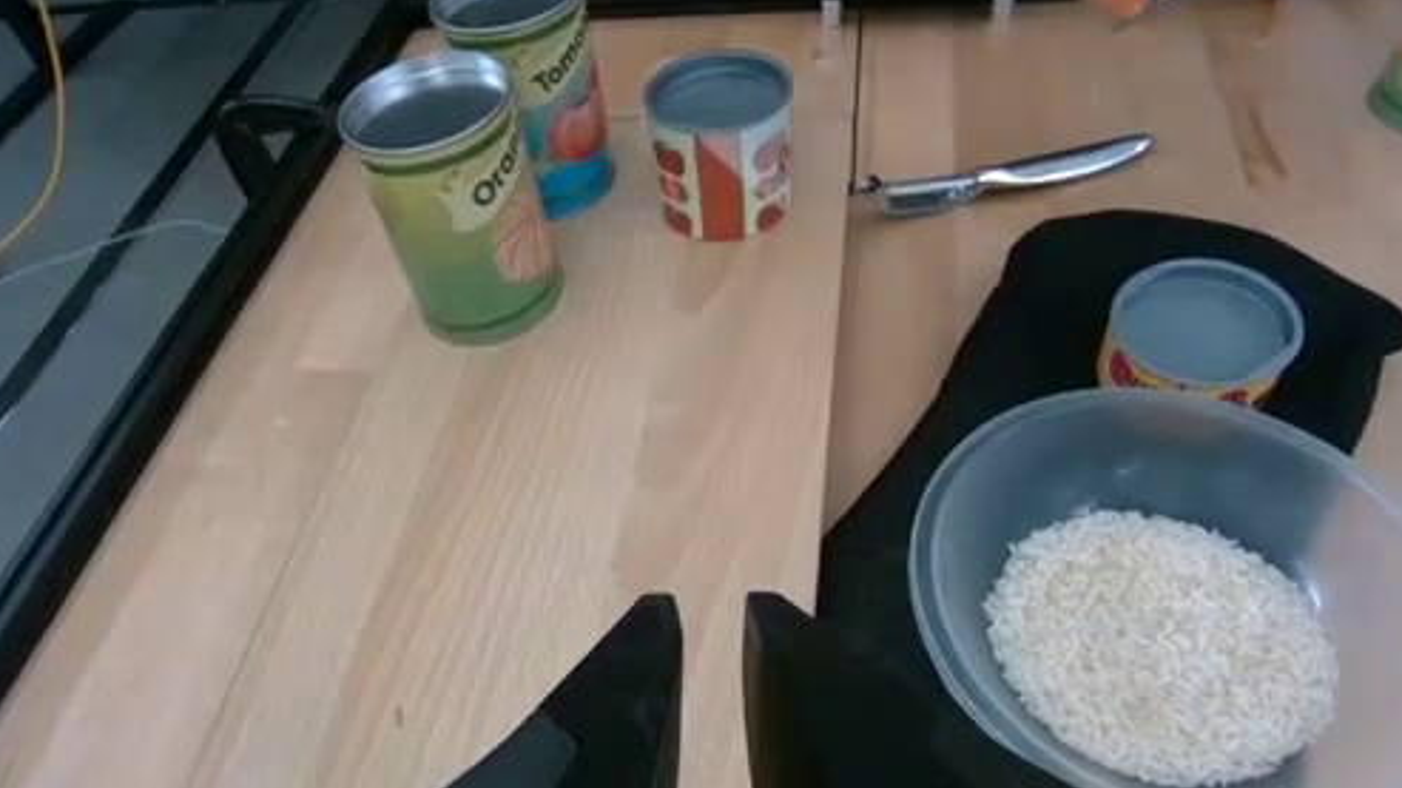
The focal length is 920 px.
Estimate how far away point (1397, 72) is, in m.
0.466
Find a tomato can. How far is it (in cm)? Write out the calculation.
Location: (720, 92)
Opposite edges: (719, 49), (719, 240)
Apparent size = 240 − 49 = 191 px
Physical size ≈ 8.3 cm
Distance = focal length × physical size / apparent size = 920 × 8.3 / 191 = 40.0 cm
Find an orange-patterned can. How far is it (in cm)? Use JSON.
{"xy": [1210, 328], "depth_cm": 34.8}
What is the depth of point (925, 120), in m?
0.533
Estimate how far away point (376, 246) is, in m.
0.539
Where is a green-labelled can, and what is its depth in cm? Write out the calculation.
Location: (430, 132)
Opposite edges: (405, 59), (524, 327)
Apparent size = √((524 − 405)² + (327 − 59)²) = 293 px
Physical size ≈ 11.7 cm
Distance = focal length × physical size / apparent size = 920 × 11.7 / 293 = 36.7 cm
